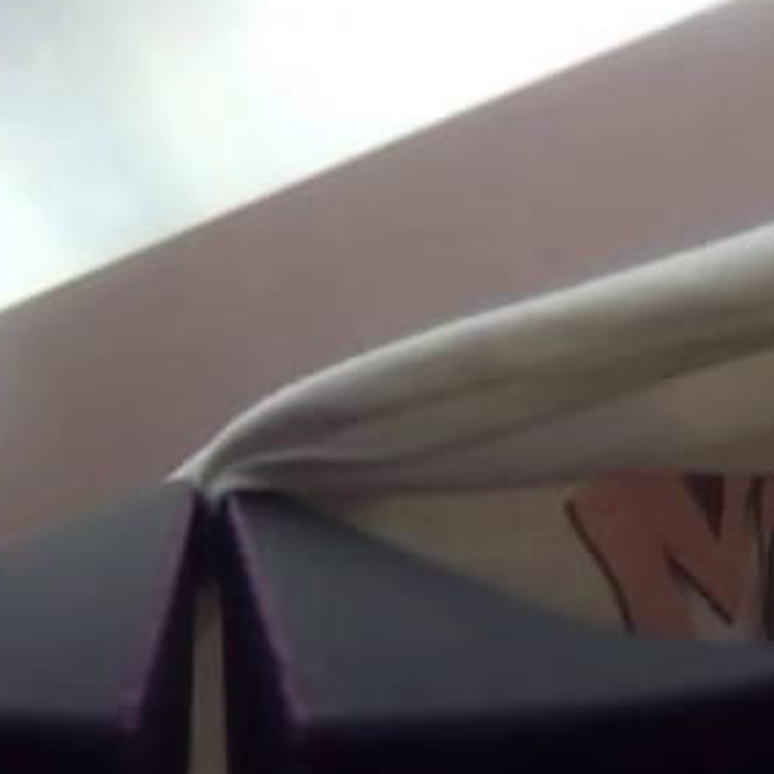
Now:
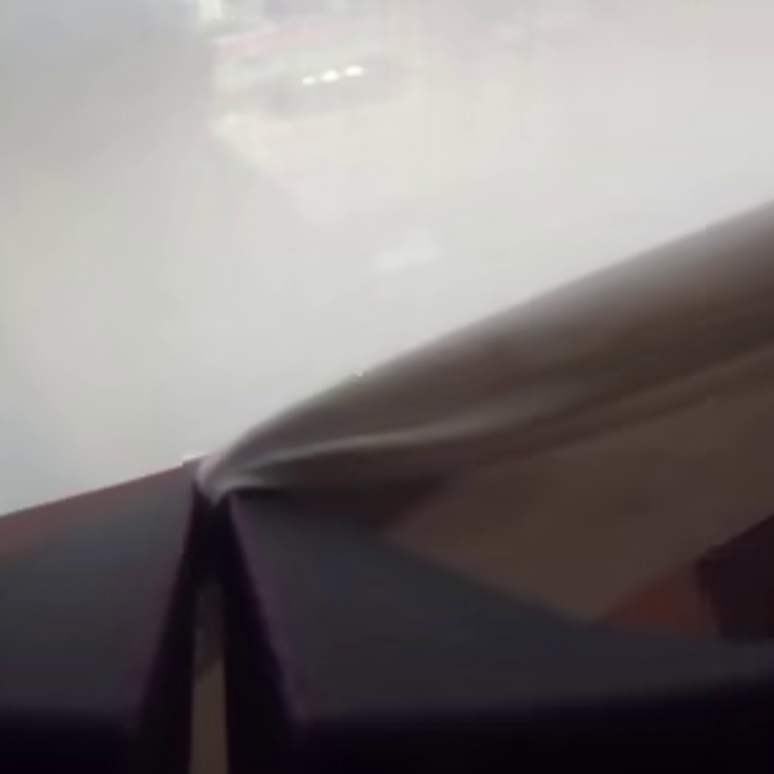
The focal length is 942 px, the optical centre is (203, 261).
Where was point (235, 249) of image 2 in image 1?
[310, 55]
